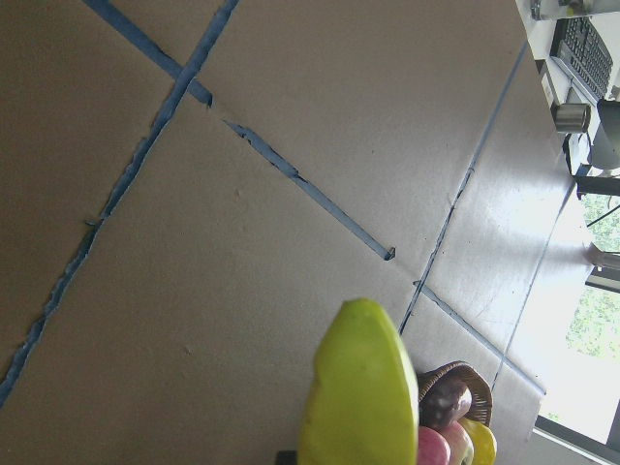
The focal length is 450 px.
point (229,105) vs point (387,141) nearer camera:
point (229,105)
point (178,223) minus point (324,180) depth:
-3.8 in
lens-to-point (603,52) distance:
47.2 in
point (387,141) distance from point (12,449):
15.7 in
